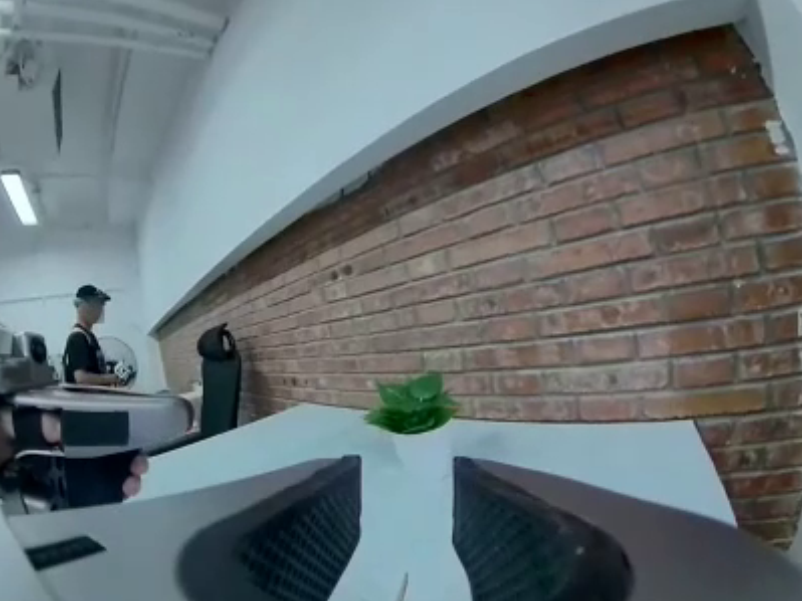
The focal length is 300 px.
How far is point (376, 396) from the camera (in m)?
0.882
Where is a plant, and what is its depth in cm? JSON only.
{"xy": [419, 407], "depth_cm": 47.2}
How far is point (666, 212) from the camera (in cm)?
41.2
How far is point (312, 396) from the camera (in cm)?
109.7
